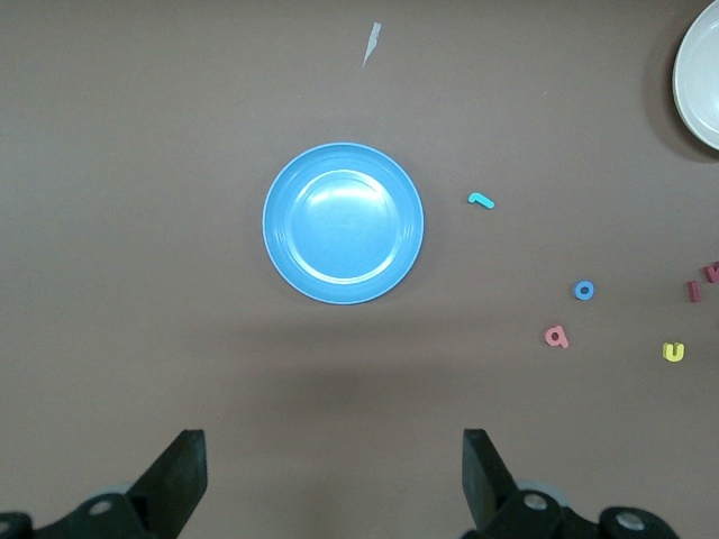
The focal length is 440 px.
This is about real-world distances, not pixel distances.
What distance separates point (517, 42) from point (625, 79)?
143 mm

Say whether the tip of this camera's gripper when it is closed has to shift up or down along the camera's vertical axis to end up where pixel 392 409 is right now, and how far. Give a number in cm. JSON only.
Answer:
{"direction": "down", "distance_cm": 11.9}

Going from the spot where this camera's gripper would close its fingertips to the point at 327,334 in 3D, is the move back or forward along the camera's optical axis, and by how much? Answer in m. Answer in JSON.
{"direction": "forward", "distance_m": 0.408}

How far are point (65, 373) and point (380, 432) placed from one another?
42.8cm

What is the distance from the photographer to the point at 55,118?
537 millimetres

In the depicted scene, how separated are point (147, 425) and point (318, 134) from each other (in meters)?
0.448

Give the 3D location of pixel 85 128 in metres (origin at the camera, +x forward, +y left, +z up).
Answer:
(0.539, 0.346, 0.182)

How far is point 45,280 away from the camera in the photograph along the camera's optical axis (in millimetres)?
561

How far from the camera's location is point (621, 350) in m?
0.578

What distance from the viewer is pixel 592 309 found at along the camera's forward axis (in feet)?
1.875

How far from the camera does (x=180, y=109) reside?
0.537 m

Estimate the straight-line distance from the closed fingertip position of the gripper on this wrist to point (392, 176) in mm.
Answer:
416

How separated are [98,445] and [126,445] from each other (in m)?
0.038

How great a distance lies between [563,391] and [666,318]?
0.167 meters

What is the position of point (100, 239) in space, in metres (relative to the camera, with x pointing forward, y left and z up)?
(0.556, 0.337, 0.045)

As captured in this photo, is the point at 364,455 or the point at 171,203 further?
the point at 364,455

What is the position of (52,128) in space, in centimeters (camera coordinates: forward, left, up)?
(53.9, 38.8, 18.2)

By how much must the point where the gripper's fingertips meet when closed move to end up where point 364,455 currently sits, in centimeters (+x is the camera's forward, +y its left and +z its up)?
(42.8, -1.2, -18.5)

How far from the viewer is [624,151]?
54.8cm

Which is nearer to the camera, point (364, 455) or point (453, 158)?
point (453, 158)

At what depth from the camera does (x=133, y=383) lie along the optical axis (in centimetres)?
57.8

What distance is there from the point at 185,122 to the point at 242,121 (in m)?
0.070

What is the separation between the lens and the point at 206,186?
21.60 inches

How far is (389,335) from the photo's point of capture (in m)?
0.573
